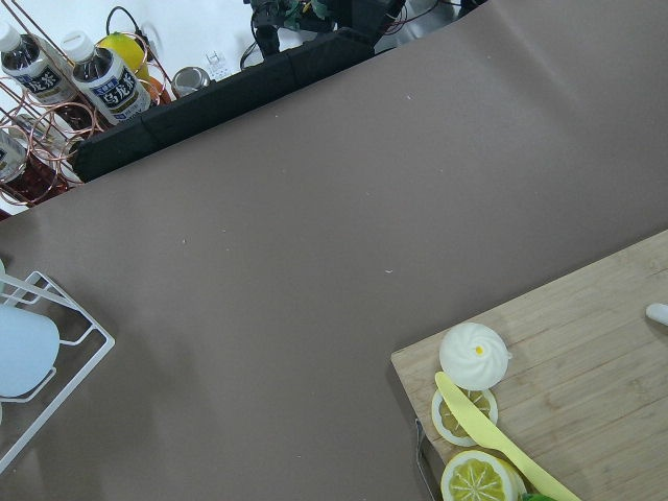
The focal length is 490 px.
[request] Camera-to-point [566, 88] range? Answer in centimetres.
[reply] 55.9cm
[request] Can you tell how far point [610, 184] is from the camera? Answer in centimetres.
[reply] 51.2cm
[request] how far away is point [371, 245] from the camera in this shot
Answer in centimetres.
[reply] 52.0cm
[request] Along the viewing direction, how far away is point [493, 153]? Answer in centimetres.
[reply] 54.1cm
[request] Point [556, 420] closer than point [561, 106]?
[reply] yes
